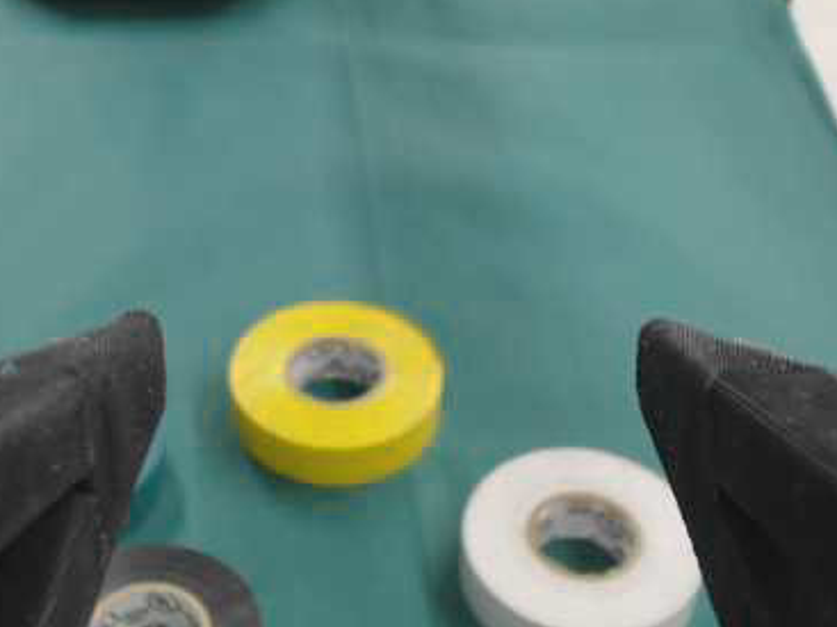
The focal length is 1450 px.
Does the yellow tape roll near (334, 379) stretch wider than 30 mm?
yes
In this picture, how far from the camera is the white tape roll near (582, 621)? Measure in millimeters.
430 mm
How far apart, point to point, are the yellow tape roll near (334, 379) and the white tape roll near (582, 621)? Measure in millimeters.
141 mm
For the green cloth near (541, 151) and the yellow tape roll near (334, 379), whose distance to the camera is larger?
the green cloth
